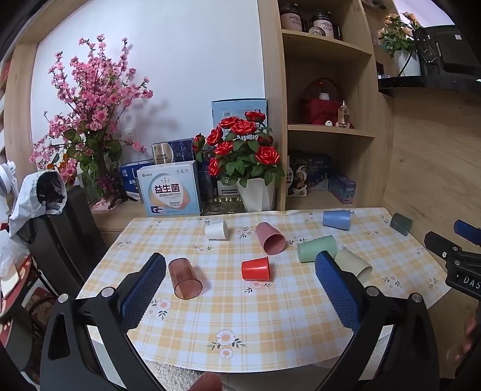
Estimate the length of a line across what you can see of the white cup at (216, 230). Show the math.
True size ~ 6.1 cm
Endpoints: (215, 222), (218, 240)
Apparent size = sqrt((218 - 215)**2 + (240 - 222)**2) = 18 px
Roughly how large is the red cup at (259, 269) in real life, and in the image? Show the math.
True size ~ 7.1 cm
Endpoints: (241, 272), (270, 268)
Apparent size = sqrt((270 - 241)**2 + (272 - 268)**2) = 29 px
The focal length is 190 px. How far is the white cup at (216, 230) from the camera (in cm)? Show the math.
Depth = focal length * true size / apparent size = 190 * 6.1 / 18 = 64.4 cm
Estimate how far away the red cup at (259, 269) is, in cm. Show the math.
Depth = focal length * true size / apparent size = 190 * 7.1 / 29 = 46.5 cm
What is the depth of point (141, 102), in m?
0.886
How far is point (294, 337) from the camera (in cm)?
29.3
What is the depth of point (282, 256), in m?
0.535
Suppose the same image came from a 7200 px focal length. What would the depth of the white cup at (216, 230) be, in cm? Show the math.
Depth = focal length * true size / apparent size = 7200 * 6.1 / 18 = 2440.0 cm
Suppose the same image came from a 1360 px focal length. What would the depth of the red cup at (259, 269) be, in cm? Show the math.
Depth = focal length * true size / apparent size = 1360 * 7.1 / 29 = 333.0 cm
